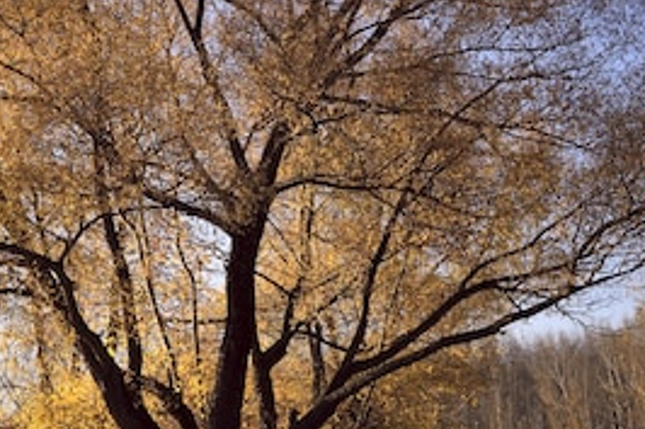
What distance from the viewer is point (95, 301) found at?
15806 mm

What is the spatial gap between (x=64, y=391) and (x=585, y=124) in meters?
8.33

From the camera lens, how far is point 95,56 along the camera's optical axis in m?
13.5

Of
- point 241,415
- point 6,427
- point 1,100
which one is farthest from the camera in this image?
point 6,427

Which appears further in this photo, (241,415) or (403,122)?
(241,415)

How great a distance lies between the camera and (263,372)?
53.5 ft

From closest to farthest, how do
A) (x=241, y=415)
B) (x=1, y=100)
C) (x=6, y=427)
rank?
(x=1, y=100) < (x=241, y=415) < (x=6, y=427)

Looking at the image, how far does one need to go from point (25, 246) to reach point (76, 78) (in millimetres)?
2269

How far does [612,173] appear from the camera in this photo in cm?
1413

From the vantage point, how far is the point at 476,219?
563 inches

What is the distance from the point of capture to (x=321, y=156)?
1383cm

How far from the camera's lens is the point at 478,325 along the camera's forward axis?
57.9ft

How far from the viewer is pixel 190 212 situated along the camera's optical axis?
13.9m

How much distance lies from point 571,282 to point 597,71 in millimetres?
2550

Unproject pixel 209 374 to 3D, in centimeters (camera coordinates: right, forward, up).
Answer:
(-158, 1661, -222)

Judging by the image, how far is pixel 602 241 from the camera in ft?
47.9

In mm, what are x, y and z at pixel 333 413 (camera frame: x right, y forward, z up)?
(138, 17091, -2807)

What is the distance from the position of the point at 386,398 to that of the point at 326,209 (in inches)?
141

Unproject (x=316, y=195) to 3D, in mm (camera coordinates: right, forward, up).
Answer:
(-90, 16361, 271)

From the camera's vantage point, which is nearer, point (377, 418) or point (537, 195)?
point (537, 195)

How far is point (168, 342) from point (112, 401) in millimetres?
1179

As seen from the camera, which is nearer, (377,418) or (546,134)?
(546,134)

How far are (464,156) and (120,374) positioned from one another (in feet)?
17.7
